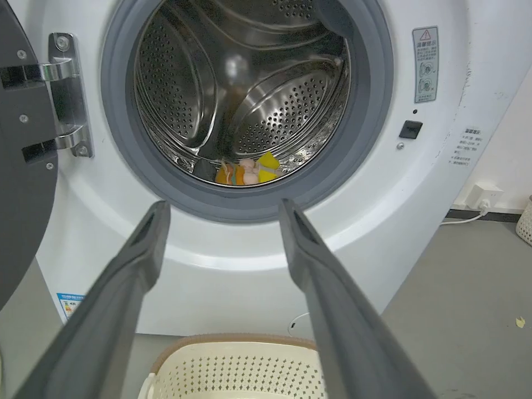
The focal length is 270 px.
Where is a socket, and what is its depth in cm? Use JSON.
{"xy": [485, 192], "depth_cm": 95.9}
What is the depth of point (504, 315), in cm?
68.0
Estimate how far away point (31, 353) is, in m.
0.51
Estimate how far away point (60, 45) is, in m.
0.28
